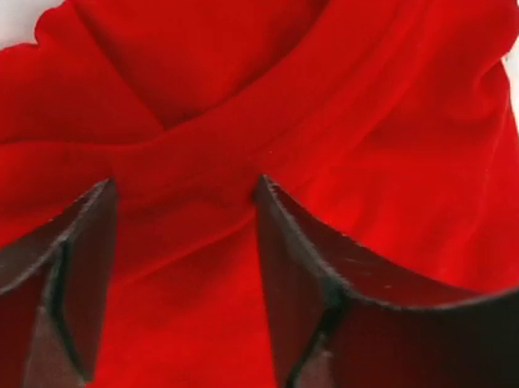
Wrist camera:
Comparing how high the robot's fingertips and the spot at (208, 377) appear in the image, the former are higher.
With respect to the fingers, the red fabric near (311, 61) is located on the right.
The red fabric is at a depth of 15.7 centimetres.
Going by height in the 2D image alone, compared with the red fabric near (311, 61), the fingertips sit lower.
